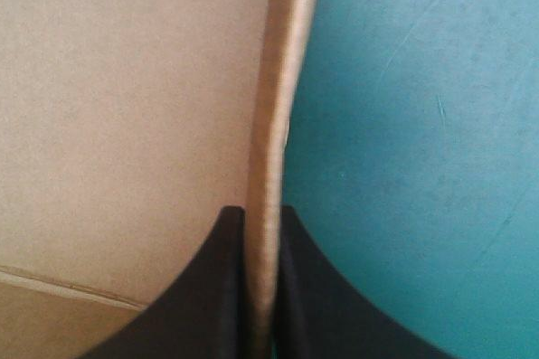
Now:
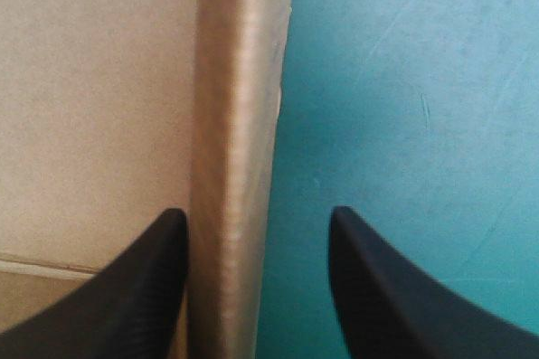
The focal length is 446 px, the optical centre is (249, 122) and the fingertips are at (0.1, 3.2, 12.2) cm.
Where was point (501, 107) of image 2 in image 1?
[511, 107]
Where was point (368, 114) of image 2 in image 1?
[389, 114]
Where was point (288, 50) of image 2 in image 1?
[315, 57]
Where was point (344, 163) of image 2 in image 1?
[366, 158]
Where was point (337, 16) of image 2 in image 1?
[359, 28]
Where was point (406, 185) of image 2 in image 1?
[424, 179]
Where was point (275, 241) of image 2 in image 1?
[304, 228]
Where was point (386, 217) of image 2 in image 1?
[407, 209]
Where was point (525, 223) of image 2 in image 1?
[538, 216]
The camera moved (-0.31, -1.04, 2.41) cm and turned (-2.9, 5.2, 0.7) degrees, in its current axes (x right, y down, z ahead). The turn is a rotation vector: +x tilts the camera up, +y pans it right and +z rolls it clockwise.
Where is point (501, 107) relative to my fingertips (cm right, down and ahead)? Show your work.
Same point in image 1: (511, 107)
Lens distortion: small
Corrected for the turn = (511, 107) rotated by (2.9, -5.2, -0.7) degrees = (460, 83)
Disparity in x = 460 − 501 = -41 px
Pixels from centre = 460 − 249 = 211 px
Depth = (focal length × move right − pixels from centre × move ahead) / disparity = (446 × (-0.31) − 211 × 2.41) / (-41) = (-138.26 − 508.51) / (-41) = -646.77 / (-41) = 15.8 cm
Right of the camera = (x − centre x) × depth / focal length = (501 − 249) × 15.8 / 446 = 8.9 cm
Down from the camera = (y − centre y) × depth / focal length = (107 − 122) × 15.8 / 446 = -0.5 cm
Offset = (right, down, depth) − fingertips = (8.9, -0.5, 15.8) − (0.1, 3.2, 12.2) = (8.8, -3.7, 3.6) cm
Between the fingers? no
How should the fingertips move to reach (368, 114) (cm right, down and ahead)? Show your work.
Same point in image 1: (389, 114)
Lens distortion: small
Corrected for the turn = (389, 114) rotated by (2.9, -5.2, -0.7) degrees = (346, 90)
Disparity in y = 90 − 114 = -24 px
Pixels from centre = 90 − 122 = -32 px
Depth = (focal length × move down − pixels from centre × move ahead) / disparity = (446 × (-1.04) − (-32) × 2.41) / (-24) = (-463.84 − (-77.12)) / (-24) = -386.72 / (-24) = 16.1 cm
Right of the camera = (x − centre x) × depth / focal length = (368 − 249) × 16.1 / 446 = 4.3 cm
Down from the camera = (y − centre y) × depth / focal length = (114 − 122) × 16.1 / 446 = -0.3 cm
Offset = (right, down, depth) − fingertips = (4.3, -0.3, 16.1) − (0.1, 3.2, 12.2) = (4.2, -3.5, 3.9) cm
Between the fingers? no
